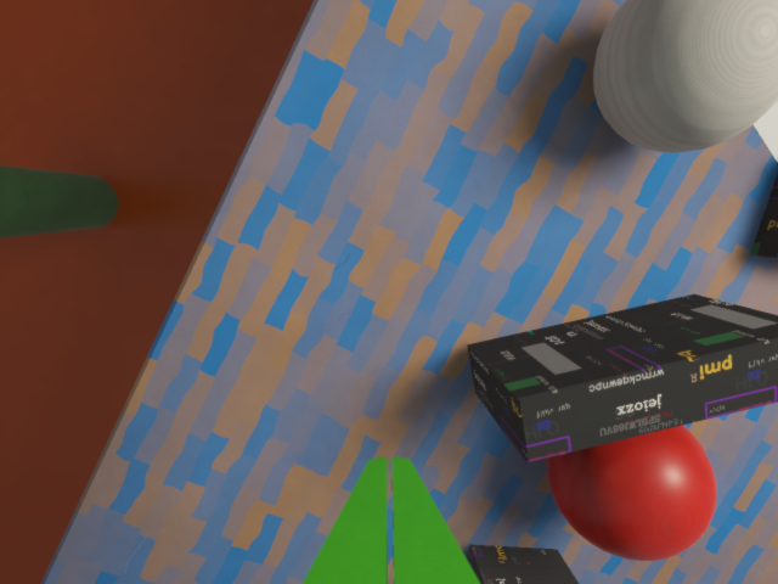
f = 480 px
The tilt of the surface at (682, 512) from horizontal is 9 deg.
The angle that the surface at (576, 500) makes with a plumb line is 26 deg.
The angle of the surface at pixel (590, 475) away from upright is 27 deg.
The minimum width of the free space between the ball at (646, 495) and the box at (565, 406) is 6 mm.
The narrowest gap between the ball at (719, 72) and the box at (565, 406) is 70 mm.
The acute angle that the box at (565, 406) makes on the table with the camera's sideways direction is 11 deg.
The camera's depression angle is 78 deg.
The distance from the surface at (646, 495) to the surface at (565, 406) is 53 mm.
